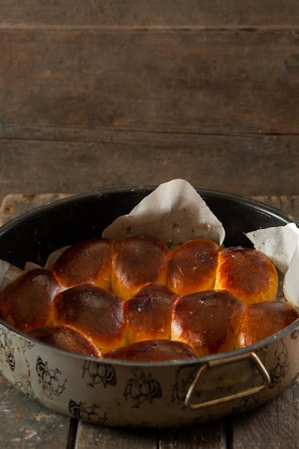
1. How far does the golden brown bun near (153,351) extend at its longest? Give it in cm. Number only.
7.4
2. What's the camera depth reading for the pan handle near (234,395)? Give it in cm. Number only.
75.1
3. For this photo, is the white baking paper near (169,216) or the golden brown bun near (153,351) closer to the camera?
golden brown bun
